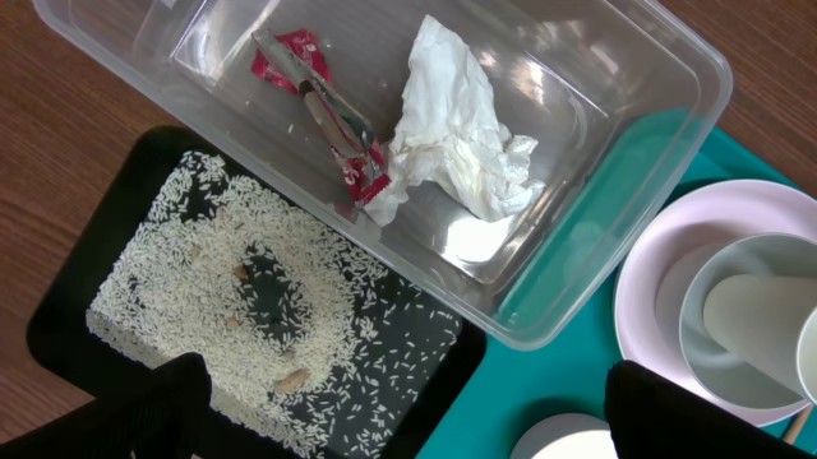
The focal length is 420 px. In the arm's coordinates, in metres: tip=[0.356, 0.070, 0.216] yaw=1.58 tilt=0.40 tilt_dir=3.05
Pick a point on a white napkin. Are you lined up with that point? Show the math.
White napkin: pixel (452, 147)
Going straight down, the gripper lands at: (399, 282)
Gap right in the picture: about 0.035 m
Gap up in the picture: about 0.077 m
Picture right, in the arm's axes = (cos(yaw), sin(yaw)) = (cos(1.58), sin(1.58)) = (-0.009, 1.000)
Picture up, in the arm's axes = (-sin(yaw), cos(yaw)) = (-1.000, -0.009)
Move = gap right * picture right + gap up * picture up = 0.035 * (-0.009, 1.000) + 0.077 * (-1.000, -0.009) = (-0.077, 0.034) m
New position = tip + move = (0.356, 0.070) + (-0.077, 0.034) = (0.279, 0.104) m
Distance to move = sqrt((-0.077)^2 + 0.034^2) = 0.084 m
Lined up (within 0.02 m)? 0.084 >= 0.02, so no
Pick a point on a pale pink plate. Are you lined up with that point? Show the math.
Pale pink plate: pixel (735, 209)
Going straight down, the gripper lands at: (399, 282)
Gap right in the picture: about 0.255 m
Gap up in the picture: about 0.039 m
Picture right, in the arm's axes = (cos(yaw), sin(yaw)) = (cos(1.58), sin(1.58)) = (-0.009, 1.000)
Picture up, in the arm's axes = (-sin(yaw), cos(yaw)) = (-1.000, -0.009)
Move = gap right * picture right + gap up * picture up = 0.255 * (-0.009, 1.000) + 0.039 * (-1.000, -0.009) = (-0.041, 0.255) m
New position = tip + move = (0.356, 0.070) + (-0.041, 0.255) = (0.315, 0.325) m
Distance to move = sqrt((-0.041)^2 + 0.255^2) = 0.258 m
Lined up (within 0.02 m)? 0.258 >= 0.02, so no
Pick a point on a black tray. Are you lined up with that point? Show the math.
Black tray: pixel (69, 351)
Going straight down, the gripper lands at: (399, 282)
Gap right in the picture: about -0.249 m
Gap up in the picture: about -0.072 m
Picture right, in the arm's axes = (cos(yaw), sin(yaw)) = (cos(1.58), sin(1.58)) = (-0.009, 1.000)
Picture up, in the arm's axes = (-sin(yaw), cos(yaw)) = (-1.000, -0.009)
Move = gap right * picture right + gap up * picture up = -0.249 * (-0.009, 1.000) + (-0.072) * (-1.000, -0.009) = (0.074, -0.248) m
New position = tip + move = (0.356, 0.070) + (0.074, -0.248) = (0.430, -0.178) m
Distance to move = sqrt(0.074^2 + (-0.248)^2) = 0.259 m
Lined up (within 0.02 m)? 0.259 >= 0.02, so no
